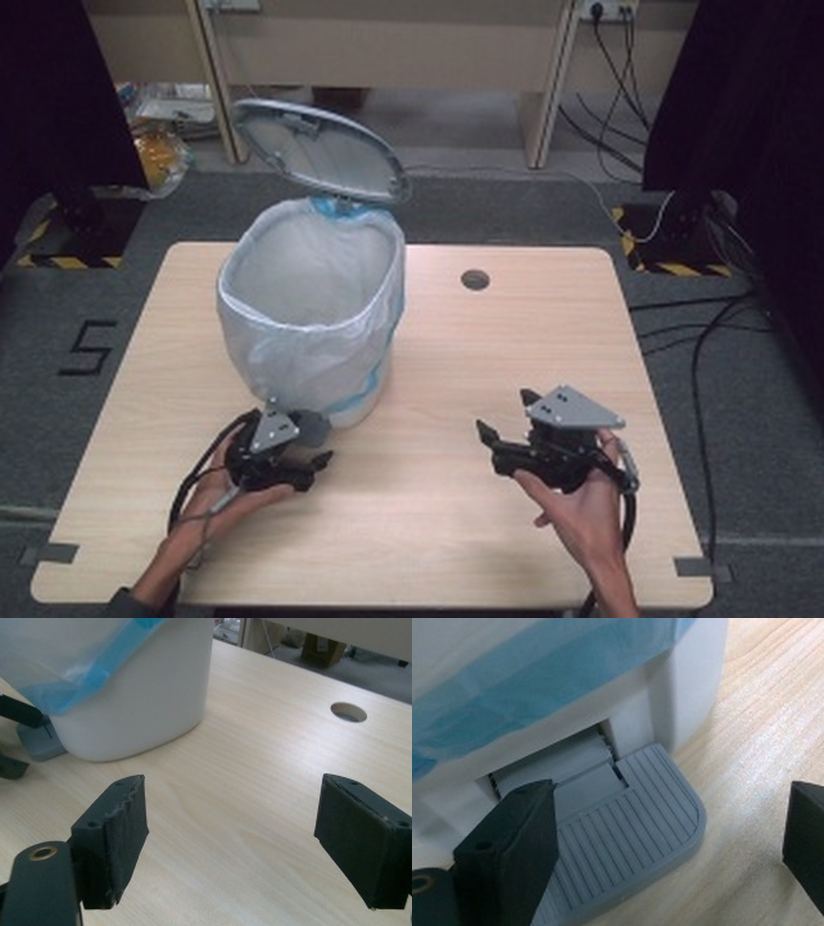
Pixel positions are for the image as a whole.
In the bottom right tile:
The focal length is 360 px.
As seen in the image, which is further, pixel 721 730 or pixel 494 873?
pixel 721 730

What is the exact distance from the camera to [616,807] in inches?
4.47

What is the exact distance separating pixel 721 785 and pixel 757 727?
3.1 cm

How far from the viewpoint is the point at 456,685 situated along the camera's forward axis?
0.191 ft

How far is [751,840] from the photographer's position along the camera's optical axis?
0.110 meters

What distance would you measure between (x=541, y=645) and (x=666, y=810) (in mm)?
65

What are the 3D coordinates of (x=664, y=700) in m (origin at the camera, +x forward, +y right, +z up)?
(0.107, 0.014, 0.021)

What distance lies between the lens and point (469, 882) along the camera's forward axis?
64mm

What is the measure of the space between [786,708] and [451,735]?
12.1 cm

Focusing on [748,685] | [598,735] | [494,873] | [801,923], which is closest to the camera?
[494,873]

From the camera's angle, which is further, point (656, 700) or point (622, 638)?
point (656, 700)

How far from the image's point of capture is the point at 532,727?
9.1 cm

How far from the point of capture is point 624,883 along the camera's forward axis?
3.96 inches

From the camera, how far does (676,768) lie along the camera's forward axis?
0.117m

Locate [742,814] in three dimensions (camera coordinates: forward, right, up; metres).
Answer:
(0.116, 0.041, -0.014)

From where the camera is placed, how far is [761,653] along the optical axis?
0.160 metres

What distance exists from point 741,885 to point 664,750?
0.162 ft

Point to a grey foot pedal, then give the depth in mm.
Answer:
[624,837], 108 mm
